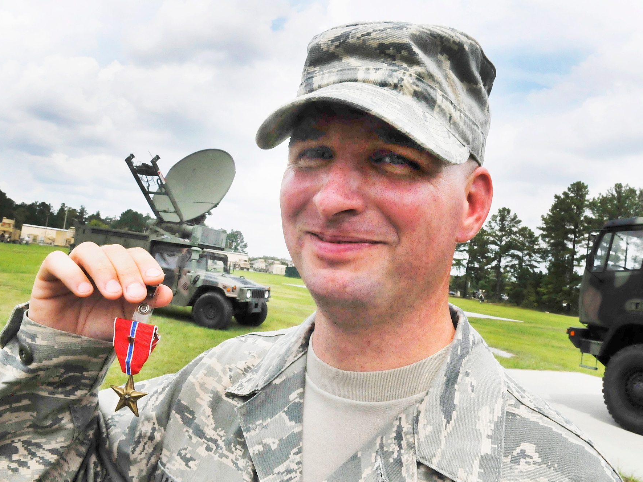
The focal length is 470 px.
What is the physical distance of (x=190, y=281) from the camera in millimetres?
9323

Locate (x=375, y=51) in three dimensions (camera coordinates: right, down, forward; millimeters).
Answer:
(130, -457, 1135)

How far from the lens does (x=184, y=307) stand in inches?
408

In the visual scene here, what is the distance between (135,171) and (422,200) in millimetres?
9578

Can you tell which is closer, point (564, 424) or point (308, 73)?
point (564, 424)

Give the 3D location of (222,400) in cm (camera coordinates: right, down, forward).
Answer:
(-28, 45, 134)

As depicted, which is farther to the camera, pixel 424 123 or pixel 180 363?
pixel 180 363

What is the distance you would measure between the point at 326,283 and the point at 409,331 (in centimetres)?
25

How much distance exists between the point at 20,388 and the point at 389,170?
1020mm

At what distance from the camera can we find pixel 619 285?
209 inches

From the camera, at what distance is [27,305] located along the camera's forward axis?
1183 millimetres

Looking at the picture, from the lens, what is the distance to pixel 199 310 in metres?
9.11

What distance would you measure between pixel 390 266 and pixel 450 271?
231 mm

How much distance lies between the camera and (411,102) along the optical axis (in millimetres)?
1067

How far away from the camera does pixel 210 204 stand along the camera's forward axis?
9.71 metres

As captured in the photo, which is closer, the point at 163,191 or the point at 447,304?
the point at 447,304

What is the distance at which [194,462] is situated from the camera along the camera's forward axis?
1.25 meters

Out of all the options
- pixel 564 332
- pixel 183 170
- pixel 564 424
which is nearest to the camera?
pixel 564 424

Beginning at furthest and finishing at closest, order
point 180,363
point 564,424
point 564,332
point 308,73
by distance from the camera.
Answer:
1. point 564,332
2. point 180,363
3. point 308,73
4. point 564,424

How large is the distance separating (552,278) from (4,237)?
29.8m

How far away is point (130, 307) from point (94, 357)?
0.48ft

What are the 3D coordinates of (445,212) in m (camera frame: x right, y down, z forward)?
(0.28, -0.07, 1.08)

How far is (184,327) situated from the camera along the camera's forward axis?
8988 mm
